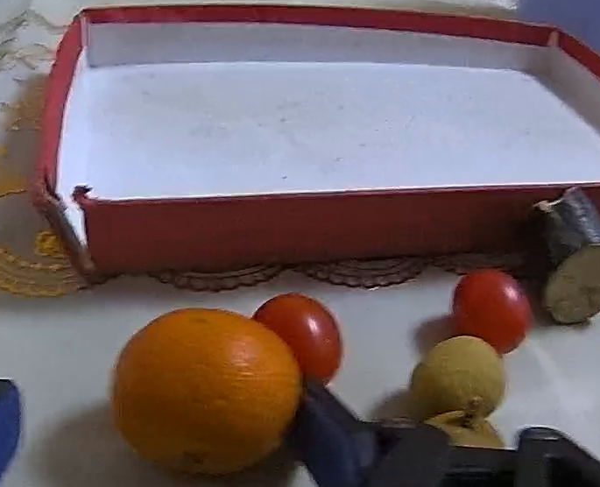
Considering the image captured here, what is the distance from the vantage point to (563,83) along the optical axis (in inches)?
16.22

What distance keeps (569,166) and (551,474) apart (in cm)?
25.7

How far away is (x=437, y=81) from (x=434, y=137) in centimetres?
7.4

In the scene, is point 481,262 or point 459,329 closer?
point 459,329

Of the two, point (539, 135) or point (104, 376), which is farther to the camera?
point (539, 135)

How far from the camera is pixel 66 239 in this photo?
0.622ft

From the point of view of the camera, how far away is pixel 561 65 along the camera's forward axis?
0.413 meters

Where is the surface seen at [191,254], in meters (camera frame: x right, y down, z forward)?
(-0.034, 0.003, 0.205)

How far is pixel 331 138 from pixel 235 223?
0.389ft

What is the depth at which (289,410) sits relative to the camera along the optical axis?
0.470 ft

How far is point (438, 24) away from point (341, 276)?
23.4cm

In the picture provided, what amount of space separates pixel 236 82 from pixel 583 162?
0.627ft

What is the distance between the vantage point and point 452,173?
0.293 metres

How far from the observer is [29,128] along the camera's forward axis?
10.76 inches

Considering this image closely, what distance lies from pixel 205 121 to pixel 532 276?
0.165m

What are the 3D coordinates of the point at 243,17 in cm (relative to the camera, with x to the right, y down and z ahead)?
(-2.8, -12.8, 35.6)

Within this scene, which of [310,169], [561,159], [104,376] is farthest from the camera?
[561,159]

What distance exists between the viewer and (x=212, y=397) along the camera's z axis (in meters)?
0.134

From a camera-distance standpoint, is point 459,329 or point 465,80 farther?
point 465,80

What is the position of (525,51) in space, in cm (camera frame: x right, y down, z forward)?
(15.8, -12.7, 41.5)

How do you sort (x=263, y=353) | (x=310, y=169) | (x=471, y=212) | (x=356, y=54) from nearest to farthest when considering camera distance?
(x=263, y=353) < (x=471, y=212) < (x=310, y=169) < (x=356, y=54)

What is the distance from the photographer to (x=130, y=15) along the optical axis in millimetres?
334

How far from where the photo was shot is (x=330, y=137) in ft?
1.009
